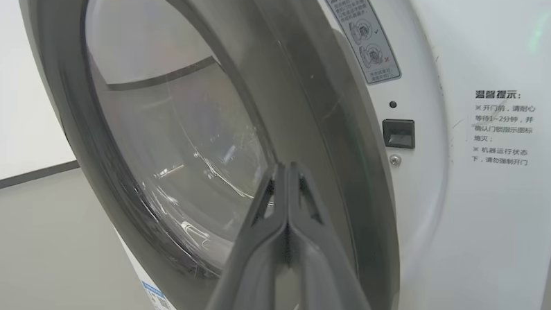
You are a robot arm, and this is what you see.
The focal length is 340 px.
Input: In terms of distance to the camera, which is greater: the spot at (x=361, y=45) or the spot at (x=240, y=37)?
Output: the spot at (x=361, y=45)
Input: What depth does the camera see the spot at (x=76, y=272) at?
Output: 37.7 in
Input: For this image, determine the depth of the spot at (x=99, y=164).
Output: 17.0 in
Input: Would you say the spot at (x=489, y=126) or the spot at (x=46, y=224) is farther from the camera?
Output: the spot at (x=46, y=224)
